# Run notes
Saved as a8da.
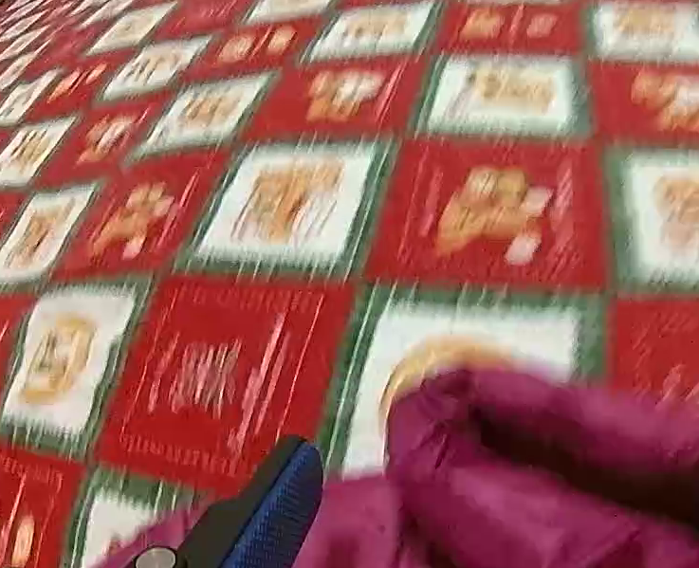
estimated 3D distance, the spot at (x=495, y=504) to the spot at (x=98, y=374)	19.5 cm.
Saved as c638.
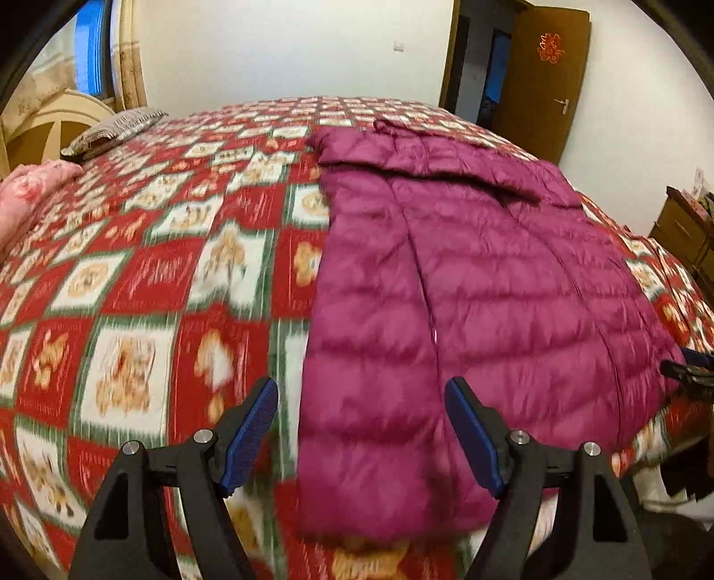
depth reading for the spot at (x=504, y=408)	13.5 cm.
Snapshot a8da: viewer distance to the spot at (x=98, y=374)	25.7 cm.
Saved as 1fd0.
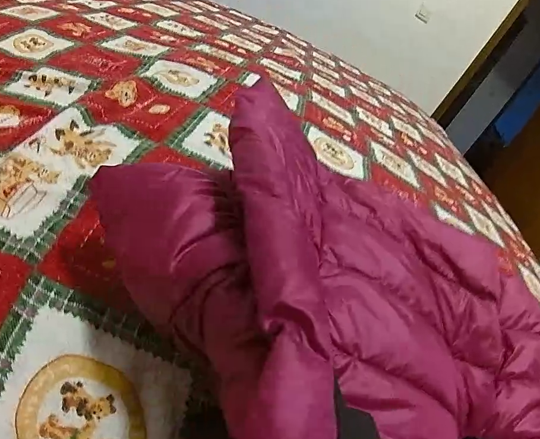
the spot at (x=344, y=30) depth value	174.8 cm.
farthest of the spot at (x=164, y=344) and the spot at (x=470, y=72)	The spot at (x=470, y=72).
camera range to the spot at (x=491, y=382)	16.2 cm.
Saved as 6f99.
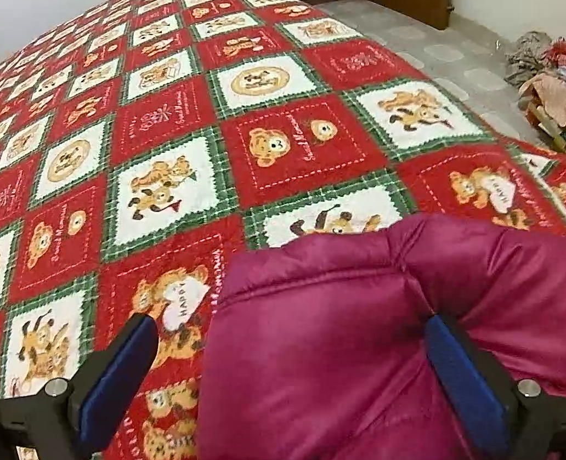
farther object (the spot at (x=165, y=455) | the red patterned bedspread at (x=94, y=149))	The red patterned bedspread at (x=94, y=149).
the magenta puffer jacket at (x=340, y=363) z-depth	10.2 cm.
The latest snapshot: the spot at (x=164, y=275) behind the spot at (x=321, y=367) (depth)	5.4 cm.
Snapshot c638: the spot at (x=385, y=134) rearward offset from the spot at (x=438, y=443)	22.5 cm.
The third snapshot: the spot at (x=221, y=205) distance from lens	12.3 cm.
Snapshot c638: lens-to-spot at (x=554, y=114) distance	130.4 cm.
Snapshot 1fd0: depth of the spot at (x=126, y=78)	28.8 cm.
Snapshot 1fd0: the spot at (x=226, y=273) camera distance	10.6 cm.
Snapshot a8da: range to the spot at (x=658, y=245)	22.3 cm.
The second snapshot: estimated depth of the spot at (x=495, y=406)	13.6 cm.
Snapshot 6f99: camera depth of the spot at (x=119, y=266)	16.4 cm.
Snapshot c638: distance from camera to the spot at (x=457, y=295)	18.4 cm.
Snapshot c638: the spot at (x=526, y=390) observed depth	14.2 cm.
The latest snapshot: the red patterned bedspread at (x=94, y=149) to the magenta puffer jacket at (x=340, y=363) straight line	23.4 cm.
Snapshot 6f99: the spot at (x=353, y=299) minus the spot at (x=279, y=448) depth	2.1 cm.
